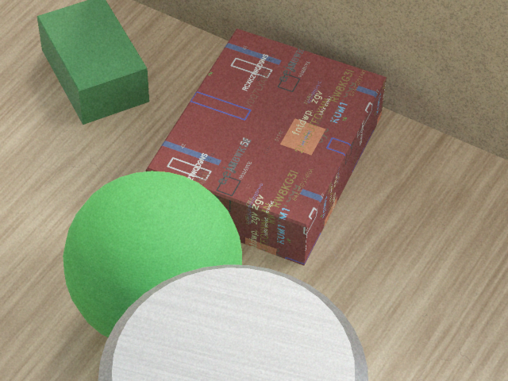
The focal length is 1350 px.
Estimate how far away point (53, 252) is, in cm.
52.6
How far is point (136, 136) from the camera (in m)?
0.56
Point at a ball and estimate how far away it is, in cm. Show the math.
Location: (142, 241)
Endpoints: (66, 282), (218, 200)
Size in pixels = √((218 − 66)² + (282 − 200)²) = 173 px
Physical size ≈ 6.0 cm
Distance from the camera = focal length × physical size / size in pixels = 1350 × 6.0 / 173 = 46.8 cm
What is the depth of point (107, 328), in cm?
46.8
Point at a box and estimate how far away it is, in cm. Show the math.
Location: (275, 139)
Endpoints: (193, 97), (349, 178)
Size in pixels = √((349 − 193)² + (178 − 97)²) = 176 px
Physical size ≈ 7.0 cm
Distance from the camera = focal length × physical size / size in pixels = 1350 × 7.0 / 176 = 53.7 cm
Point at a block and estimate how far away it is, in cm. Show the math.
Location: (94, 59)
Endpoints: (66, 7), (122, 110)
Size in pixels = √((122 − 66)² + (110 − 7)²) = 117 px
Physical size ≈ 5.2 cm
Distance from the camera = focal length × physical size / size in pixels = 1350 × 5.2 / 117 = 60.0 cm
